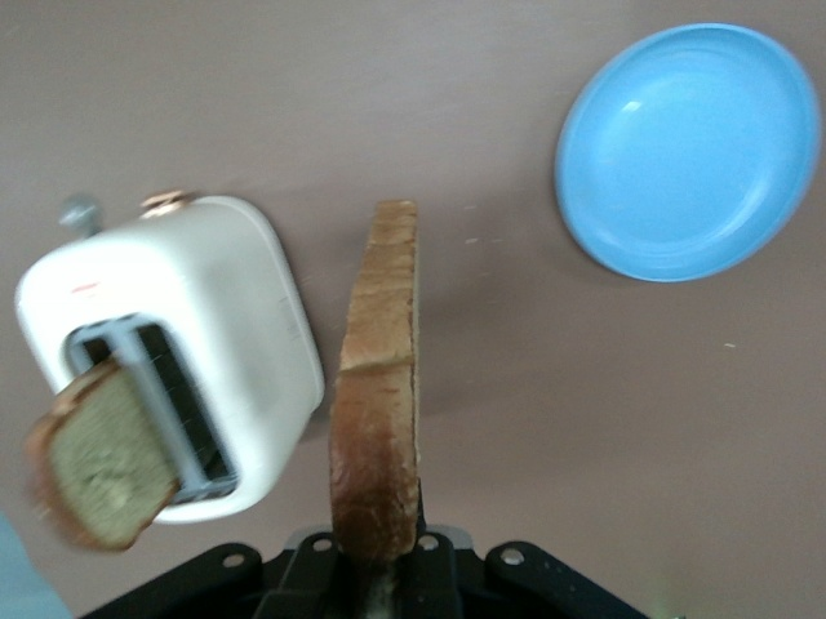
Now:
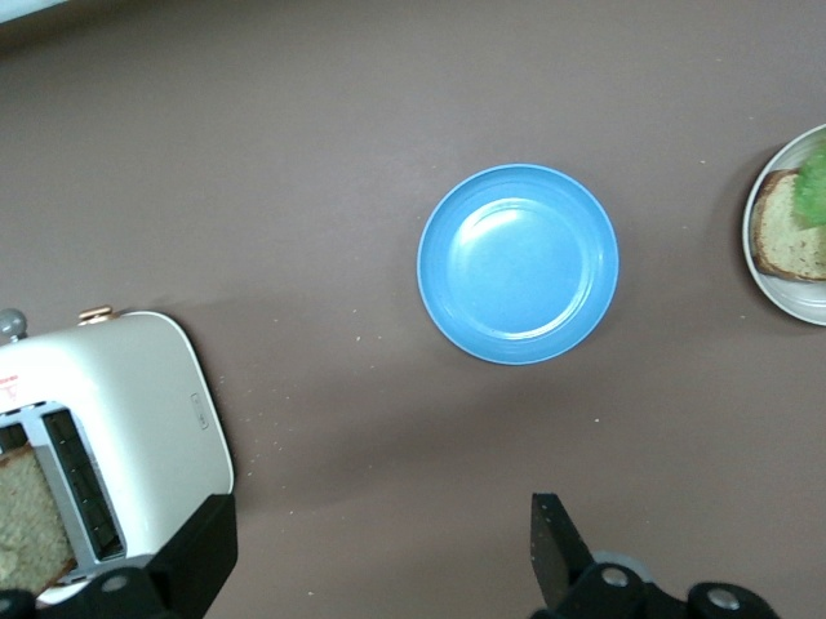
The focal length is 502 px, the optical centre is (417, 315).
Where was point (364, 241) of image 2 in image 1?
[489, 120]
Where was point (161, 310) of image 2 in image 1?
[238, 195]
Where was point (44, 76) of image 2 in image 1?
out of view
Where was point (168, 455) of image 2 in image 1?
[270, 373]
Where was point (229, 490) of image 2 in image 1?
[318, 402]
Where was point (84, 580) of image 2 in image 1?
[192, 500]
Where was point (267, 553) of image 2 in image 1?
hidden
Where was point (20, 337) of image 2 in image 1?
[93, 232]
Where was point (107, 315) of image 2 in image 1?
[179, 201]
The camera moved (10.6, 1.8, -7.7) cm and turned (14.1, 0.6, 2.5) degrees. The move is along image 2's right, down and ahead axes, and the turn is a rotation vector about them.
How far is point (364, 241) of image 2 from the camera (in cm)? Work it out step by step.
In image 1: (489, 120)
Lens distortion: small
Without the rotation = (489, 120) rotated by (-14.1, -0.6, -2.5) degrees = (474, 250)
Shift in x = 474 − 364 = 110 px
Pixels from centre = 474 − 417 = 57 px
Depth = (focal length × move right − pixels from centre × move ahead) ÷ shift = (502 × 10.6 − 57 × (-7.7)) ÷ 110 = (5321.2 − (-438.9)) ÷ 110 = 5760.1 ÷ 110 = 52.4 cm
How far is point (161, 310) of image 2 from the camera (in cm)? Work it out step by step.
In image 1: (238, 195)
Lens distortion: small
Without the rotation = (238, 195) rotated by (-14.1, -0.6, -2.5) degrees = (234, 328)
Shift in x = 234 − 161 = 73 px
Pixels from centre = 234 − 417 = -183 px
Depth = (focal length × move right − pixels from centre × move ahead) ÷ shift = (502 × 10.6 − (-183) × (-7.7)) ÷ 73 = (5321.2 − 1409.1) ÷ 73 = 3912.1 ÷ 73 = 53.6 cm
